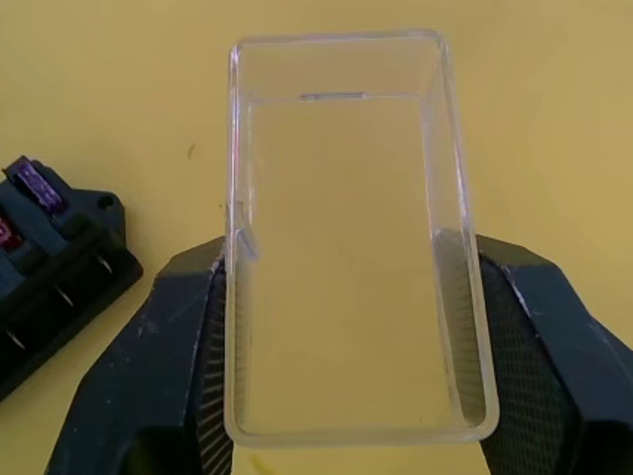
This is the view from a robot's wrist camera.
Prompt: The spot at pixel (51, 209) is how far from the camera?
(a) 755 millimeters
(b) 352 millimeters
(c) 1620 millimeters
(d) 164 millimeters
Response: d

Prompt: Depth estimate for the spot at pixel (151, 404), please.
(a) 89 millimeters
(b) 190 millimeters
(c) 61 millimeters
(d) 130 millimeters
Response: c

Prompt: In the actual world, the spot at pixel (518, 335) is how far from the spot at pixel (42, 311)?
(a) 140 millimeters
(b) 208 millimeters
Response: a

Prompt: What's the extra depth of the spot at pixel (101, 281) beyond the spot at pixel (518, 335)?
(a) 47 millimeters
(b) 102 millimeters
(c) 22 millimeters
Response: b

